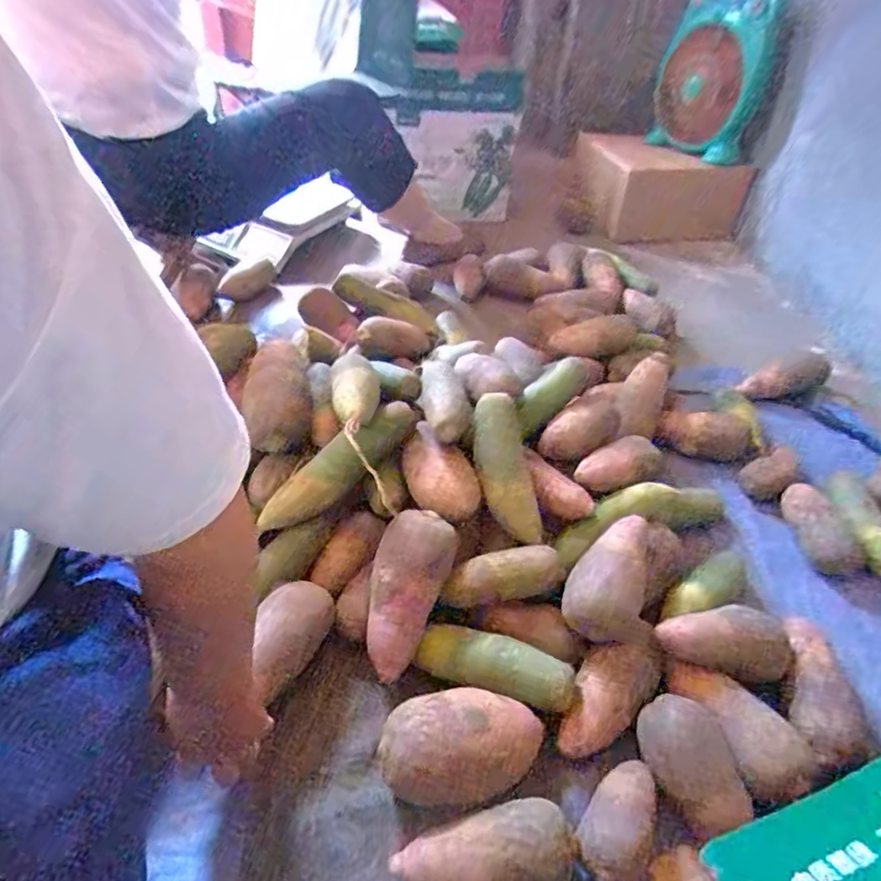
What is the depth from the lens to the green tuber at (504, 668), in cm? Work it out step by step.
Edges: (419, 643), (575, 690)
Real size parallel to the image plane ~ 17.1 cm
Size in pixels = sqrt((575 - 419)**2 + (690 - 643)**2) = 163 px
Focal length ~ 590 px
Distance from the camera = focal length * real size / size in pixels = 590 * 17.1 / 163 = 61.9 cm
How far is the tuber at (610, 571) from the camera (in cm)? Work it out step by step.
Edges: (621, 518), (620, 642)
Real size parallel to the image plane ~ 13.9 cm
Size in pixels = sqrt((621 - 620)**2 + (642 - 518)**2) = 124 px
Distance from the camera = focal length * real size / size in pixels = 590 * 13.9 / 124 = 66.1 cm
